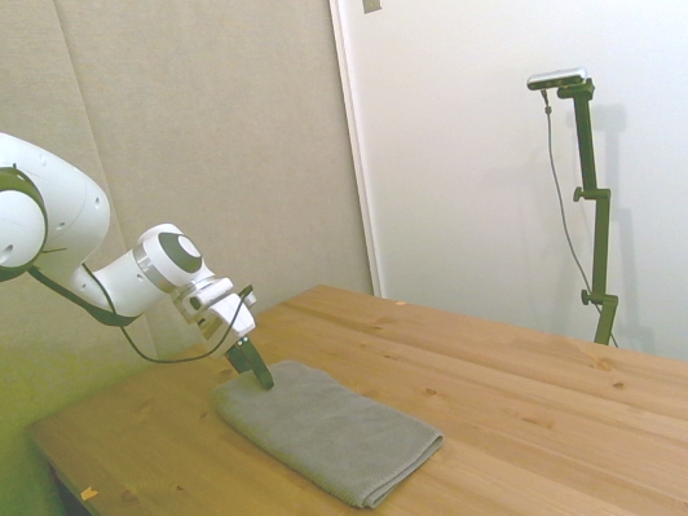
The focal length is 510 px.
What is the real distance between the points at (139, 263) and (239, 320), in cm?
18.1
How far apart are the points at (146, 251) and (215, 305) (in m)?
0.14
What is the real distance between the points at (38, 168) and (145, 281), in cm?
29.5
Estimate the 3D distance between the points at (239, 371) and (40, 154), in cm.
52.4
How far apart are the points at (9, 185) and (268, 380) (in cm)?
55.3
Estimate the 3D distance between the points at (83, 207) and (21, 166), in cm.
8.6
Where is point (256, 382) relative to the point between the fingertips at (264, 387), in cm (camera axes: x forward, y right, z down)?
2.2, -2.0, -0.3
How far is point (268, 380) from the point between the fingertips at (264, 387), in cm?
3.5
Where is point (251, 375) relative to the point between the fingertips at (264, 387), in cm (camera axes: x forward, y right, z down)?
2.2, -3.0, -1.5
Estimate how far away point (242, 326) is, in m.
0.85
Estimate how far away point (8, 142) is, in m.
0.53
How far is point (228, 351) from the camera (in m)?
0.95
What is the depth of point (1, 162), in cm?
51.9
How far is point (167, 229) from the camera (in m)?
0.91
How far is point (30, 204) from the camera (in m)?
0.47
